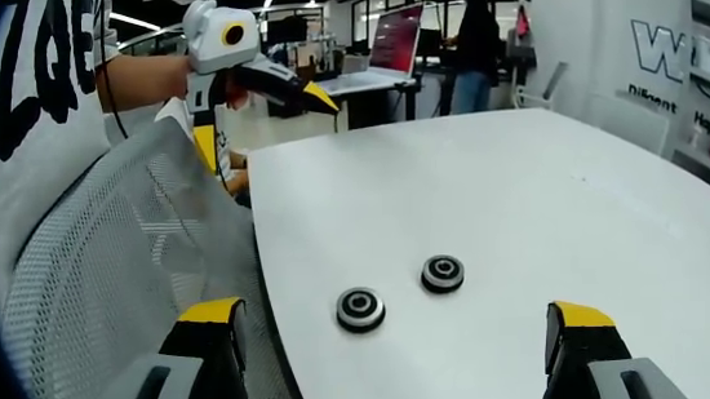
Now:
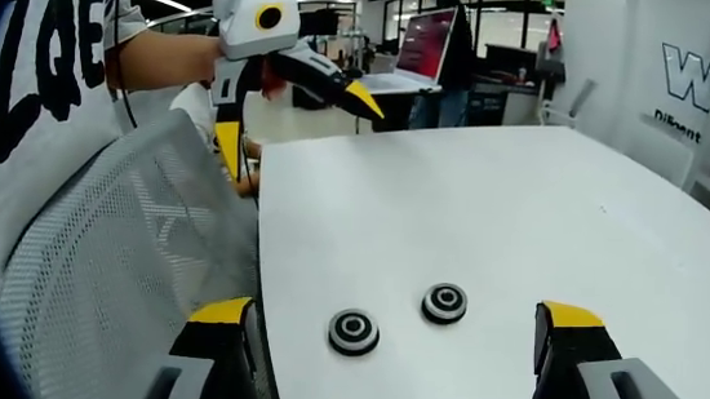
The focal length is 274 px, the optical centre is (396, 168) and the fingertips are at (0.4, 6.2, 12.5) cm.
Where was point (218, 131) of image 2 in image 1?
[197, 134]
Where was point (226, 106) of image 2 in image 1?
[201, 113]
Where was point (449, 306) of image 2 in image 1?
[447, 275]
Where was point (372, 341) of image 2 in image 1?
[379, 316]
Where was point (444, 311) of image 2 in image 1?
[443, 280]
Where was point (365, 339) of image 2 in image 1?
[372, 314]
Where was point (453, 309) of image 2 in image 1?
[451, 277]
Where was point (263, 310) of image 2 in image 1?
[269, 300]
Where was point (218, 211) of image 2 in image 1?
[214, 211]
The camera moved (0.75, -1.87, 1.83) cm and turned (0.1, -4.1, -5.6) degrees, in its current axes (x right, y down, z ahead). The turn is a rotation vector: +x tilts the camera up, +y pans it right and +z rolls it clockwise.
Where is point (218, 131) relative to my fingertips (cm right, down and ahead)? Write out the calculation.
In image 1: (197, 134)
Lens distortion: too large to triangulate
Depth by eye ≈ 20.0 cm
Right of the camera ≈ -15.3 cm
Down from the camera ≈ -3.3 cm
Offset = (right, down, depth) - fingertips = (-15.3, -3.3, 20.0) - (0.4, 6.2, 12.5) = (-15.7, -9.5, 7.5) cm
Between the fingers? no
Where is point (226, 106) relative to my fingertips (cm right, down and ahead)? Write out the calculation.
In image 1: (201, 113)
Lens distortion: too large to triangulate
Depth by eye ≈ 20.6 cm
Right of the camera ≈ -15.1 cm
Down from the camera ≈ -5.5 cm
Offset = (right, down, depth) - fingertips = (-15.1, -5.5, 20.6) - (0.4, 6.2, 12.5) = (-15.5, -11.7, 8.1) cm
Between the fingers? no
